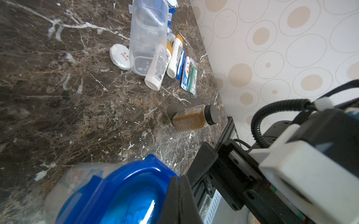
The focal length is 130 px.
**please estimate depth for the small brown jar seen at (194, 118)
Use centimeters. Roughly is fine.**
About 28 centimeters.

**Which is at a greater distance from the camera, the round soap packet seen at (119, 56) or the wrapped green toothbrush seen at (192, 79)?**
Probably the wrapped green toothbrush.

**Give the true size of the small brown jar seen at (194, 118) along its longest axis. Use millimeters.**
111 millimeters or so.

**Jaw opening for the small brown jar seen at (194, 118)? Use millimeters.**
Approximately 50 millimeters.

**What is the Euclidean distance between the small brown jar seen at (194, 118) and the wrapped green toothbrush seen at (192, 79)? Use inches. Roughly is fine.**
The distance is about 7 inches.

